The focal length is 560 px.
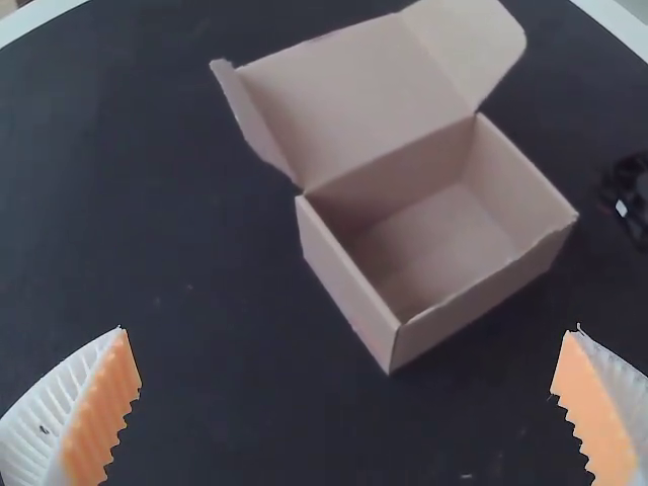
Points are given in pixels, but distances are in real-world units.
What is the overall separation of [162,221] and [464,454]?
33.9 centimetres

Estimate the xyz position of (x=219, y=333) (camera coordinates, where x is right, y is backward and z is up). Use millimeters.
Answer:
(-106, -442, -66)

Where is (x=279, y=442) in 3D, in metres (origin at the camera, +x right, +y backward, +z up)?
(-0.052, -0.395, -0.142)

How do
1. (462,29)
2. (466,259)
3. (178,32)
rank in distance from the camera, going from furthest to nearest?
1. (178,32)
2. (466,259)
3. (462,29)

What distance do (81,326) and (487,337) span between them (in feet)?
1.15

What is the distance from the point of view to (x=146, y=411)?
1.326ft

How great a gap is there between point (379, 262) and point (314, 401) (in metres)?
0.13

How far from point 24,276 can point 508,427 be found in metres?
0.47

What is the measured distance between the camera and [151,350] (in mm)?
433

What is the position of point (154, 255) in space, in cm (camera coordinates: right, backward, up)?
(-17.7, -48.2, -0.2)

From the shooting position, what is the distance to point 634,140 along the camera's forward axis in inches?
22.50

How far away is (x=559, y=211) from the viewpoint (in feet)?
1.34

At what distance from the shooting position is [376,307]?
0.37 meters

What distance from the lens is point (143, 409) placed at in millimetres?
405

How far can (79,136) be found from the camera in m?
0.57

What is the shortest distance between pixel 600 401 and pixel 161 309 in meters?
0.41

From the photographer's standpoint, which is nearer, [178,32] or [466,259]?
[466,259]

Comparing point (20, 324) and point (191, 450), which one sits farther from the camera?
point (20, 324)

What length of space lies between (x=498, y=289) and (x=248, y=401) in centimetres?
21.2

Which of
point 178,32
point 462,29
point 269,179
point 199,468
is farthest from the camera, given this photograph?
point 178,32

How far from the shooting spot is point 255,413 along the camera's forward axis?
1.337 ft

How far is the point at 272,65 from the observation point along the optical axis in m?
0.44

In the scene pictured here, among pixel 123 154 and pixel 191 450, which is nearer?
pixel 191 450
